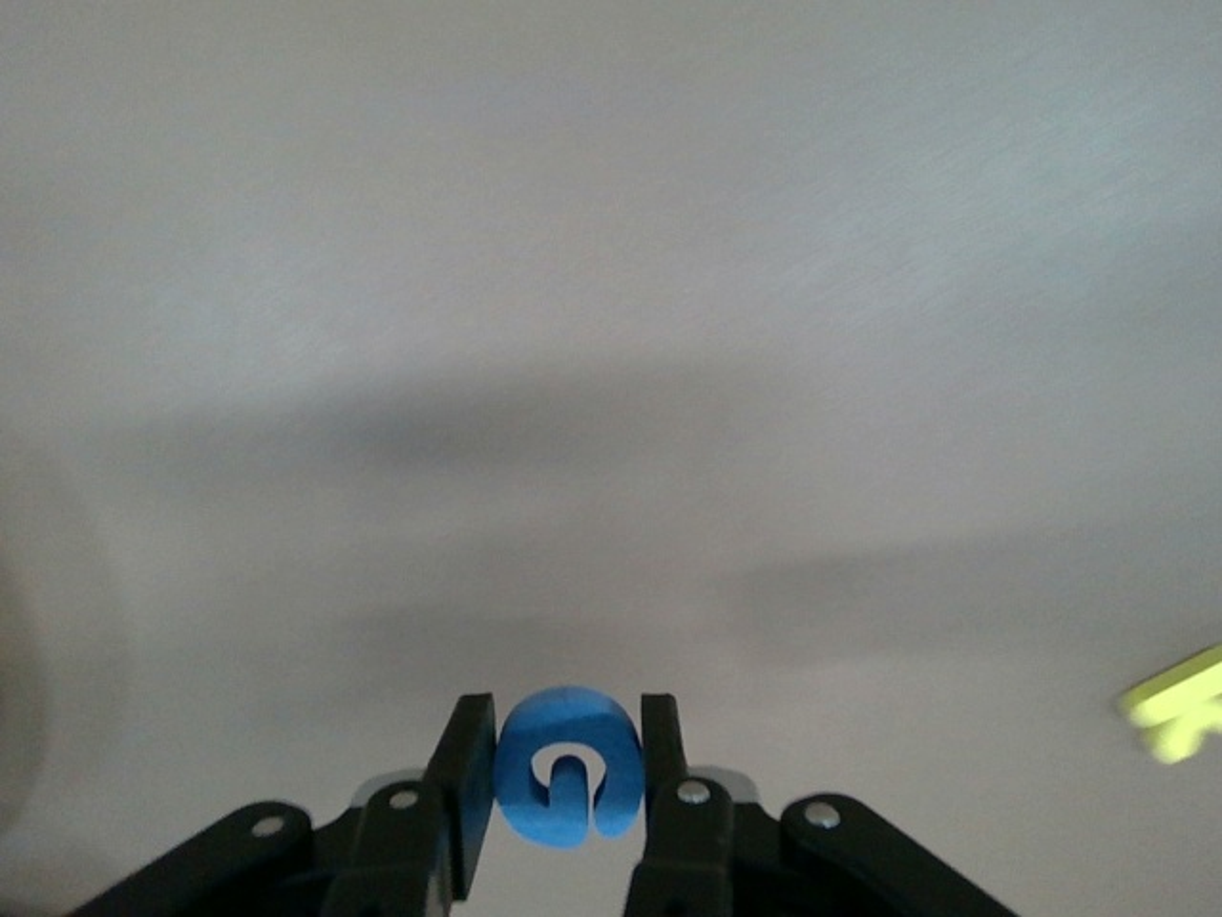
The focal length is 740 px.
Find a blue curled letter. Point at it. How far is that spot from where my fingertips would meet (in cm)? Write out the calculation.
Where the fingertips would meet: pixel (566, 730), depth ≈ 16.4 cm
Blue curled letter: pixel (568, 767), depth ≈ 14.2 cm
Ahead = object depth − fingertip depth = 14.2 − 16.4 = -2.2 cm
Right of the fingertips ≈ 0.2 cm
Down from the fingertips ≈ -0.1 cm
Distance = √(ahead² + right² + down²) = √((-2.2)² + 0.2² + (-0.1)²) = 2.2 cm
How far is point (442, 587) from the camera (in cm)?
24.4
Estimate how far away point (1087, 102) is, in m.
0.195
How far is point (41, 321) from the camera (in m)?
0.246
